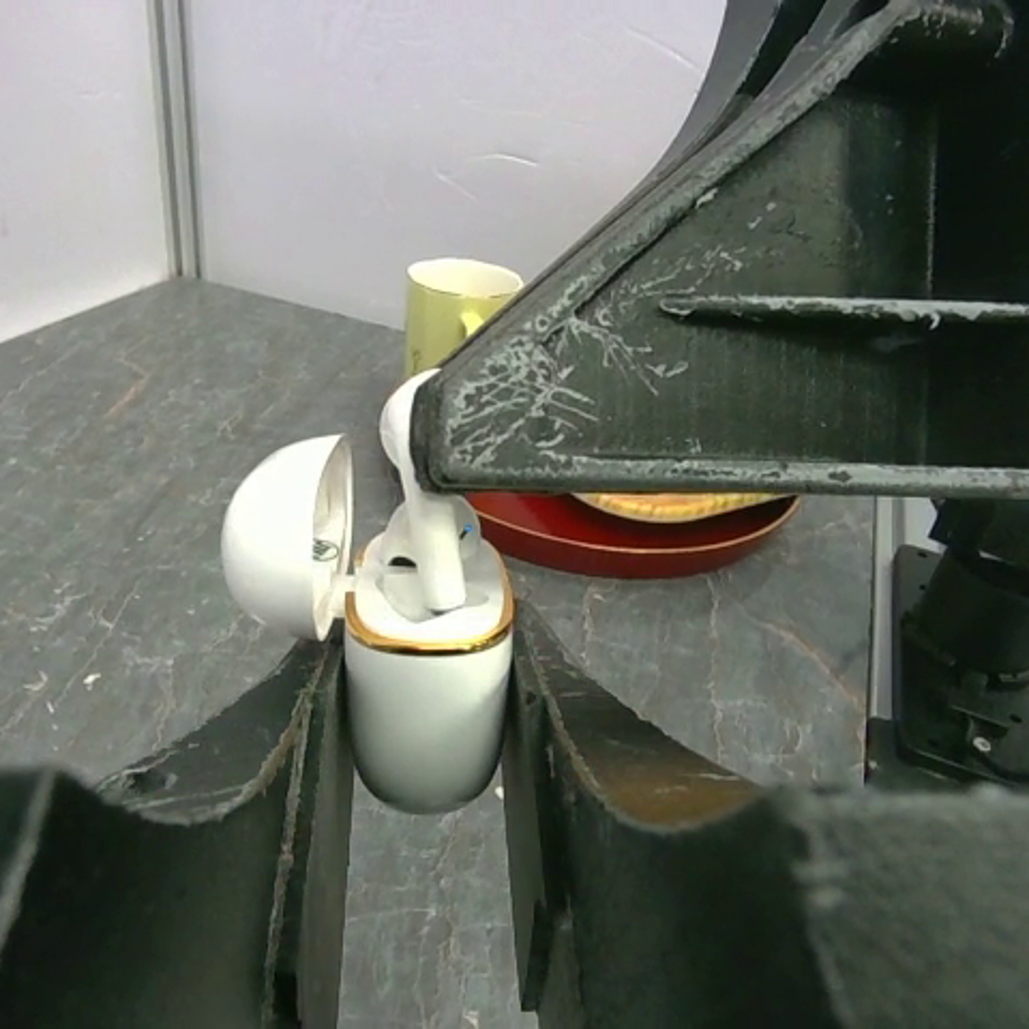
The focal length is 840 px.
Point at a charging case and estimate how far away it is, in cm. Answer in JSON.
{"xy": [427, 674], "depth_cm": 10.3}
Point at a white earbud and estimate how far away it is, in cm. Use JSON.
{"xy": [434, 515], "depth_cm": 10.8}
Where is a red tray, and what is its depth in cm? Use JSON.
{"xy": [562, 534], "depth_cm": 53.1}
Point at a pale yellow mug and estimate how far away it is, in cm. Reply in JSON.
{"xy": [457, 294], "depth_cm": 56.1}
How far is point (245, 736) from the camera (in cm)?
8.9
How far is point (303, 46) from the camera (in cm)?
77.3
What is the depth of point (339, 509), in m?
0.123
